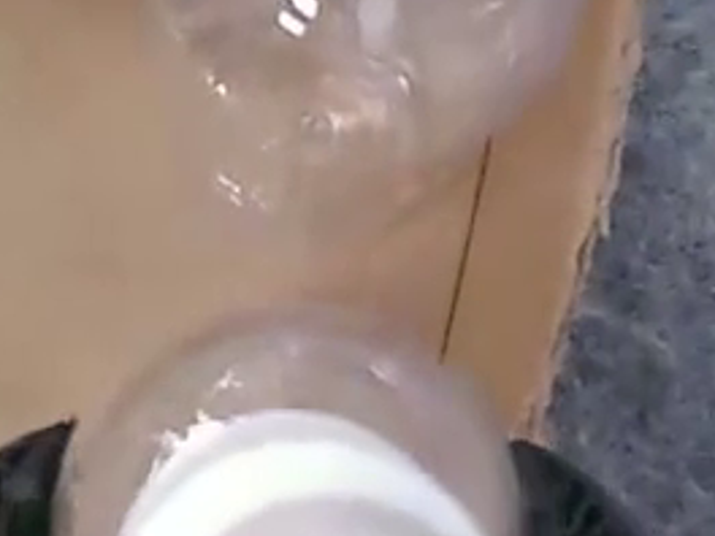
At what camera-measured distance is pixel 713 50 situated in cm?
21.6

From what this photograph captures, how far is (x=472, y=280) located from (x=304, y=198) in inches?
1.21

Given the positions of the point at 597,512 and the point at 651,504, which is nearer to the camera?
the point at 597,512

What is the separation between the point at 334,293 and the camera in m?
0.20

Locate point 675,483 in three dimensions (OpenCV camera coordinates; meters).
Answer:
(0.051, 0.035, 0.201)

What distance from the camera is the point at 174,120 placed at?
20.0cm

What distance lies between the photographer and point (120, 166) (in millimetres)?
198

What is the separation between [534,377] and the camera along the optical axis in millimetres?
151

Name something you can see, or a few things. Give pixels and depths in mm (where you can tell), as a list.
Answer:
- clear plastic bottle (291, 415)
- brown cardboard box (548, 212): 164 mm

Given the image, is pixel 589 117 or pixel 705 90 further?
pixel 705 90

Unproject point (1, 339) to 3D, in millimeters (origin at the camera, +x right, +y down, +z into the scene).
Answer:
(-56, 11, 190)

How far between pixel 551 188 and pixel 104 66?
0.08m

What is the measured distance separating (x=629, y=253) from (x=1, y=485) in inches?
4.79

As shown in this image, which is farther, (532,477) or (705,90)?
(705,90)

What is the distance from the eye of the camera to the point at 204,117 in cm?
20.0

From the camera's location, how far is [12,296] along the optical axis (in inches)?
7.54

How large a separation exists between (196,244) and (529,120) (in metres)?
0.06

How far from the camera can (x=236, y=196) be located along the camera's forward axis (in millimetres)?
199
